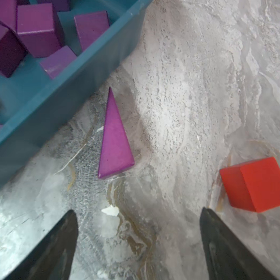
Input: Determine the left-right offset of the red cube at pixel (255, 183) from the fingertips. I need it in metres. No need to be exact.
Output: 0.08 metres right
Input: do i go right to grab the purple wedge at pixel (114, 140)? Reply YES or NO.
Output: NO
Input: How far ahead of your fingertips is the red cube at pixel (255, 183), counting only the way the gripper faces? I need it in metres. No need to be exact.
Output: ~0.03 metres
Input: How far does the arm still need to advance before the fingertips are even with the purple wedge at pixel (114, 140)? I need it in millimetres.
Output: ~42 millimetres
